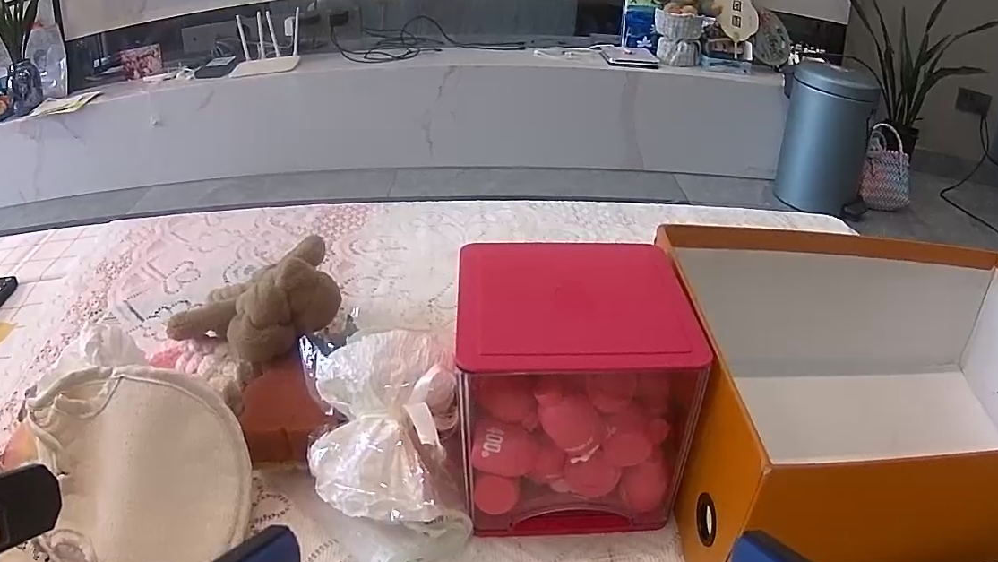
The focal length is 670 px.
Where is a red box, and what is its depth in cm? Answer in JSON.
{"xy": [580, 347], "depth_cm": 31.3}
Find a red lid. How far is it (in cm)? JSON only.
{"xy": [536, 306], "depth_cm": 33.9}
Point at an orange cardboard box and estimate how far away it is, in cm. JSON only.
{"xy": [904, 407], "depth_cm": 46.6}
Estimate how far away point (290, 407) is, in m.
0.410
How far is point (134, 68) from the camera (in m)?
1.839
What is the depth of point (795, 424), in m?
0.448
